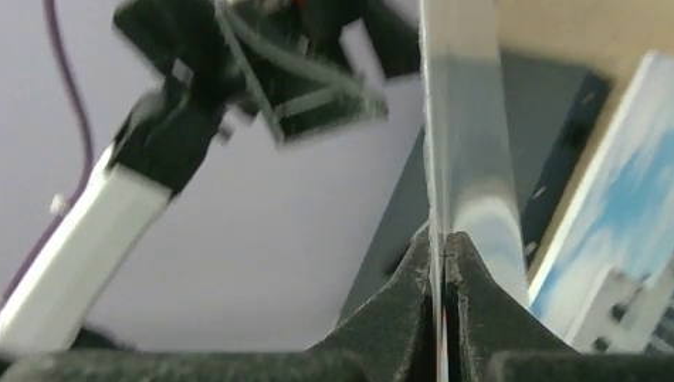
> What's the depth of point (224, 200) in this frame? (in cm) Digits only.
90.0
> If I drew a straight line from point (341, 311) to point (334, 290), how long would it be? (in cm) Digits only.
4.0
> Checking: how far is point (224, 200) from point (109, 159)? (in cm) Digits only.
39.1
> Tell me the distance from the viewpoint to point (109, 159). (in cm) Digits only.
51.2
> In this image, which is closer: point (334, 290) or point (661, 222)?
point (661, 222)
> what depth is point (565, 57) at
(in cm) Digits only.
70.4
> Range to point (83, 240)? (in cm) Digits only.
52.5
